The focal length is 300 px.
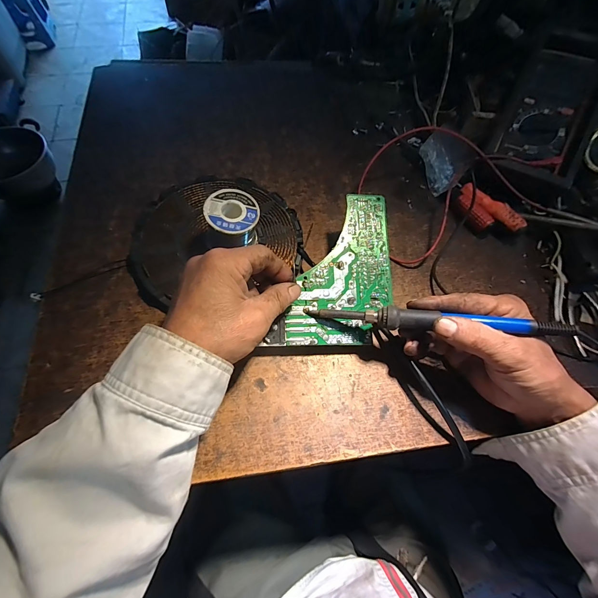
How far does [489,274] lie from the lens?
14.98 inches

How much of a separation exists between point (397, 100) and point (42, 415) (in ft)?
2.121

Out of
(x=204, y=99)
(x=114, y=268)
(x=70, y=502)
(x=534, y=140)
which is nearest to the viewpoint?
(x=70, y=502)

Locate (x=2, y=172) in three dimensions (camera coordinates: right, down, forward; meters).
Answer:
(-1.276, -0.543, 1.273)

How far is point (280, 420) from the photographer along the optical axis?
0.274 m

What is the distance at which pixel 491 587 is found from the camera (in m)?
0.799

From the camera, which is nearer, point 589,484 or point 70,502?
point 70,502

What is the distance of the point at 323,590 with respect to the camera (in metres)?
0.396

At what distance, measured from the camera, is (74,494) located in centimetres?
17.5

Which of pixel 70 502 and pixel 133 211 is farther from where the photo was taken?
pixel 133 211

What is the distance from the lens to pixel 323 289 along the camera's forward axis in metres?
0.306

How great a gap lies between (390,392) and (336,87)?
499 mm

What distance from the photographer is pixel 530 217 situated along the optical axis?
0.408 metres

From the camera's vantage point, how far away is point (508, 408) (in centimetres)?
28.1

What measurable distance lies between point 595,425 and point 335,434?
0.207 meters

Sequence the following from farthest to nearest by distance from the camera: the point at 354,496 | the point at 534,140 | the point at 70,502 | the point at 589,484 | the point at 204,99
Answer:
the point at 354,496, the point at 204,99, the point at 534,140, the point at 589,484, the point at 70,502

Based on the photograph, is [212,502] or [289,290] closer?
[289,290]

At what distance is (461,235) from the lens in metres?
0.405

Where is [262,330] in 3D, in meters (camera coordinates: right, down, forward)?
(-0.029, 0.024, 0.230)

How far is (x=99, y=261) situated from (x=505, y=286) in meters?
0.477

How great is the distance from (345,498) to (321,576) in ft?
0.420

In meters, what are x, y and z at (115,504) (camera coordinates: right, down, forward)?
(-0.118, 0.131, 0.185)

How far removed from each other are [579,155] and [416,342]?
1.156ft
